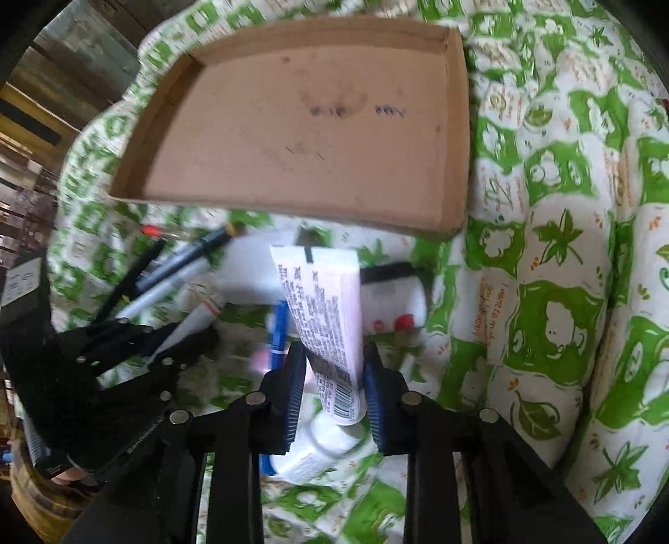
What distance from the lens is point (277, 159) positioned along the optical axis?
18.7 centimetres

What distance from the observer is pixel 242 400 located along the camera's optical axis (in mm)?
74

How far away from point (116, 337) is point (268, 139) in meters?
0.200

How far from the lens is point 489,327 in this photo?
111 mm

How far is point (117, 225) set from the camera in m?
0.206

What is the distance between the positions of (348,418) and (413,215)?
0.132 meters

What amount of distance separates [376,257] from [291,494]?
193mm

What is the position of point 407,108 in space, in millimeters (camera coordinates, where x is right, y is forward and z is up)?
(59, 168, 138)

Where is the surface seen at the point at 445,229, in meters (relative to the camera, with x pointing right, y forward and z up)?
(0.070, 0.151, 0.032)

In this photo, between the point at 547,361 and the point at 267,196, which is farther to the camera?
the point at 267,196

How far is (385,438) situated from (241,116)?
26.1 cm

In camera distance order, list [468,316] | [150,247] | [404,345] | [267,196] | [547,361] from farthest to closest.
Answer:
[150,247], [267,196], [404,345], [468,316], [547,361]

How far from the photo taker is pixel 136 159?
0.612 feet

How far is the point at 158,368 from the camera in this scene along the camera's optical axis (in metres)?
0.133

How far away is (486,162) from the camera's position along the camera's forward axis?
13.9cm

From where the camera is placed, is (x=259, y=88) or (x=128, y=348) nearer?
(x=128, y=348)

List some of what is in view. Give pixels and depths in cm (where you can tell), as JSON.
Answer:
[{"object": "shallow cardboard tray", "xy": [453, 167], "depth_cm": 15.0}, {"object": "white bottle", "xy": [326, 443]}]

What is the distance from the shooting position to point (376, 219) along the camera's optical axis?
17.0cm
